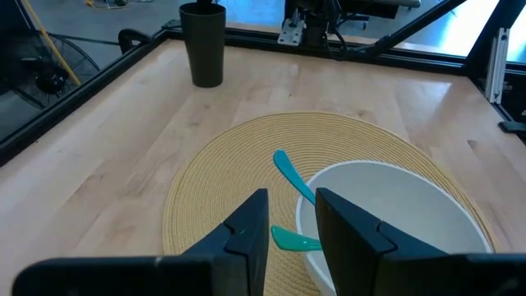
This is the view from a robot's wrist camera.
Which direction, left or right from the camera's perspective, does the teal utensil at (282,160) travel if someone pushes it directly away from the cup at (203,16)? right
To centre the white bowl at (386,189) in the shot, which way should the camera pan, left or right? right
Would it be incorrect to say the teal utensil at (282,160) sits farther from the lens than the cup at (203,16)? yes
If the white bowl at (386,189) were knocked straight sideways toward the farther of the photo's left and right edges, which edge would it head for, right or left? left
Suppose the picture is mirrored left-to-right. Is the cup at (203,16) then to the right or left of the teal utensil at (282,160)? right
